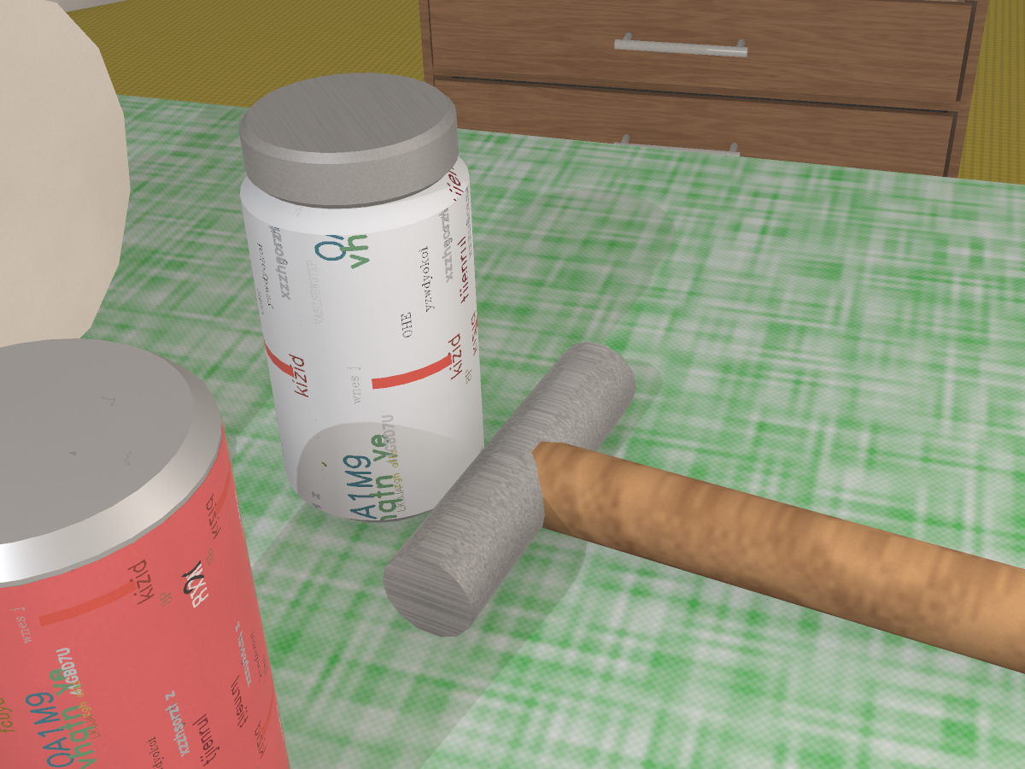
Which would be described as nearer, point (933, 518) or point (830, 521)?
point (830, 521)

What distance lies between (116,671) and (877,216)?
40.1 centimetres

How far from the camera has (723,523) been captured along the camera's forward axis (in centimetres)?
34.2

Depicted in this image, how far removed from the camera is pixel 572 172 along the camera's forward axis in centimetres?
57.3

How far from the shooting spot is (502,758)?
1.019 ft

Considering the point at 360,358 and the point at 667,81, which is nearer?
the point at 360,358

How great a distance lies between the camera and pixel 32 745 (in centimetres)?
21.3

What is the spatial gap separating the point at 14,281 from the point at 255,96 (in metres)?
2.749

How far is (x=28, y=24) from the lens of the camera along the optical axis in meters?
0.298

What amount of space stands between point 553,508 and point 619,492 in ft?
0.066

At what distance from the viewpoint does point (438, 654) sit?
33.9 cm

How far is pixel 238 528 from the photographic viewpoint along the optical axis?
233mm

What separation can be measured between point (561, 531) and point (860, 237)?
0.217 metres

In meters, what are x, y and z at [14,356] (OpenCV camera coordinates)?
(-0.090, -0.005, 0.237)

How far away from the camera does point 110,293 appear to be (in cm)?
49.8

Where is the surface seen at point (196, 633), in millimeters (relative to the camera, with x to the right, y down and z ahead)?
(-53, 42, 220)

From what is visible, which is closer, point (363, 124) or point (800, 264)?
point (363, 124)

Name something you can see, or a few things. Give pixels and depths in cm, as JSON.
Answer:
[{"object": "hammer", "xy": [682, 531], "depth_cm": 34.6}]
